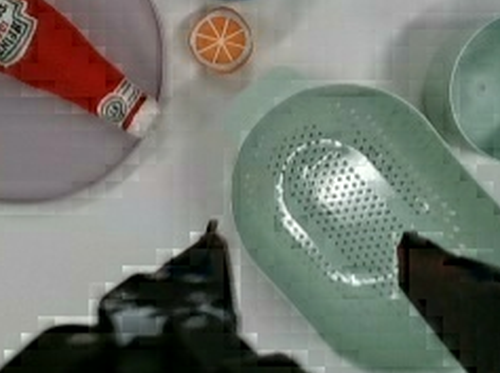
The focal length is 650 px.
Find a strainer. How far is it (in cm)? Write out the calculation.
Location: (351, 175)
Edges: (280, 289), (444, 146)
Size in the image = √((444 - 280)² + (289 - 146)²) = 218 px
Physical size ≈ 17.2 cm
Depth = focal length · physical size / size in the image = 650 · 17.2 / 218 = 51.3 cm
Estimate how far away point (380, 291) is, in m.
0.54
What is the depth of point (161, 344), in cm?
10.7
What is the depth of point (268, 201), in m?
0.54
